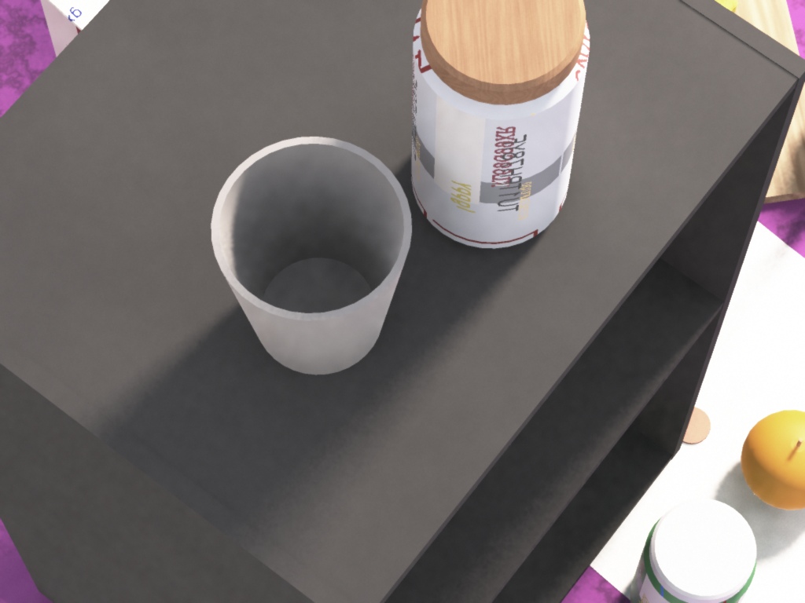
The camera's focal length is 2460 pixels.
Operator: depth from camera for the cup at 313,249
Robot: Maybe 1.015m.
Operator: Work out how far the jar at 696,556 is from the camera's viewpoint.
Robot: Its depth is about 1.406m.
Operator: Which one is less deep in the scene, the spot at 93,5 or the spot at 151,83?
Robot: Pretty sure it's the spot at 151,83.
